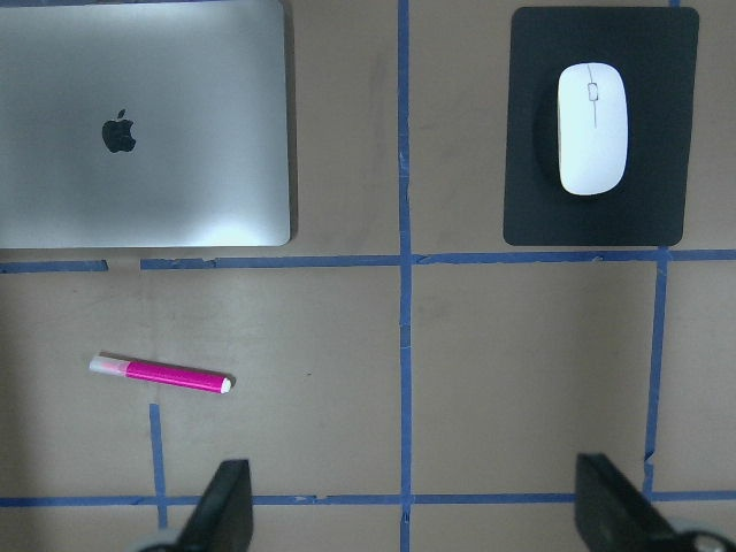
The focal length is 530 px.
Centering the claw on the notebook means moving it 20.9 cm left and 15.7 cm up.
The scene depth at the notebook is 46.9 cm.
With respect to the gripper tips, the lateral displacement of the mouse is 17.1 cm right.
The distance from the camera to the mouse is 44.6 cm.
